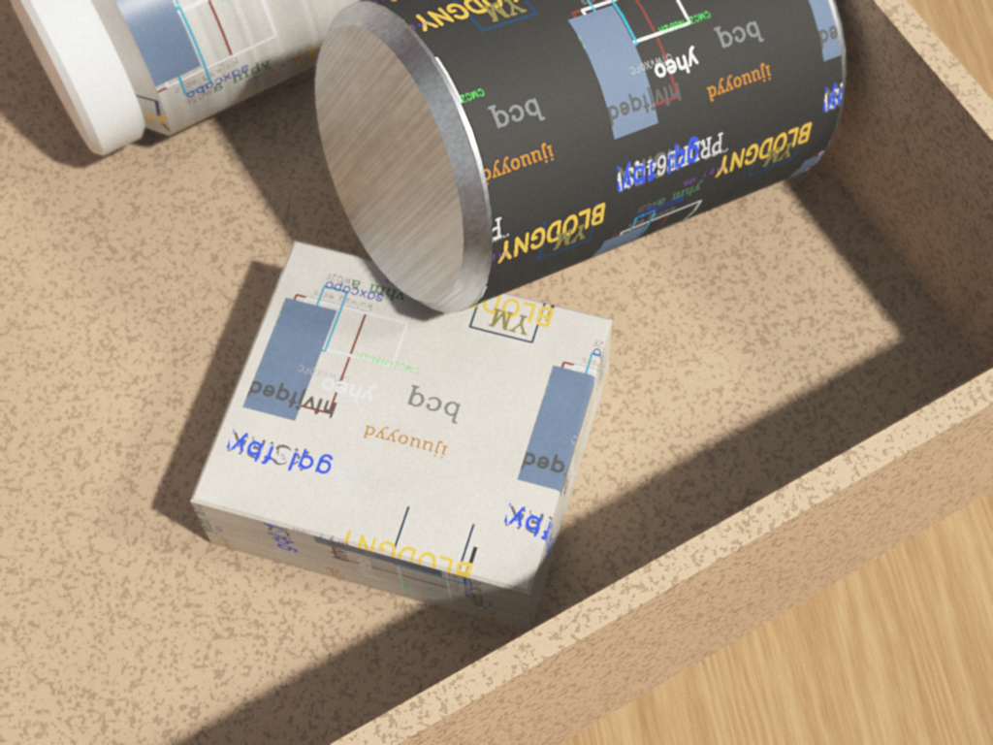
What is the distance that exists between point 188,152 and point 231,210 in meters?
0.02

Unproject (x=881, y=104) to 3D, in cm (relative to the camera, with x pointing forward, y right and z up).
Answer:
(42.3, 9.5, 6.6)

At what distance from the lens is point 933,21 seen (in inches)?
19.31

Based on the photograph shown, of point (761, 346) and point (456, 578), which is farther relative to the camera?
point (761, 346)

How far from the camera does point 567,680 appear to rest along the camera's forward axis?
1.174 feet

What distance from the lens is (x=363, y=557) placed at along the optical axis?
398mm

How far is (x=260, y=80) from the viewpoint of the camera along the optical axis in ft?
1.49

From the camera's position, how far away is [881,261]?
17.86 inches

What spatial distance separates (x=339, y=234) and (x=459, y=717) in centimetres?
16.7

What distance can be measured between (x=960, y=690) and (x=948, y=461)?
0.207ft

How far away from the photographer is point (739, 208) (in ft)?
1.52

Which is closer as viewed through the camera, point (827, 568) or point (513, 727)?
point (513, 727)

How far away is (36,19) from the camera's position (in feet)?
1.38

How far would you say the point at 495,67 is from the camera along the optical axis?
0.37 meters

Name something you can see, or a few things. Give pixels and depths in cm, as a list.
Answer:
- box [405,437]: 40.3 cm

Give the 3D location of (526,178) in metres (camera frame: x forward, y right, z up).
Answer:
(0.369, 0.006, 0.042)

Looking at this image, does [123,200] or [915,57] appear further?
[123,200]

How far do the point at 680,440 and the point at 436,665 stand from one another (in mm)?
84
